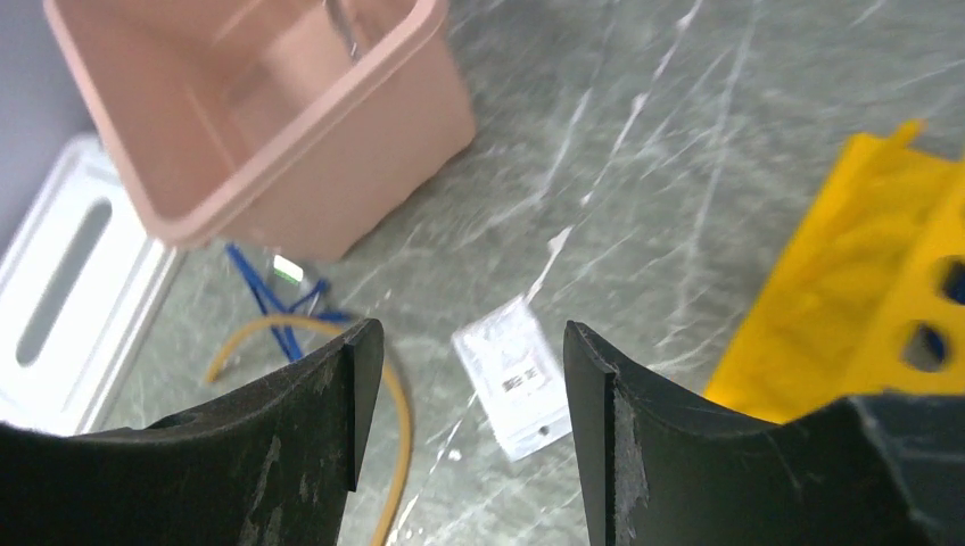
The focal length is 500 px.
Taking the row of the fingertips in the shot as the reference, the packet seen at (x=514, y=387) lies below it.
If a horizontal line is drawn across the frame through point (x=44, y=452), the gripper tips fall above it.
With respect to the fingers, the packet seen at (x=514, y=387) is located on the right.
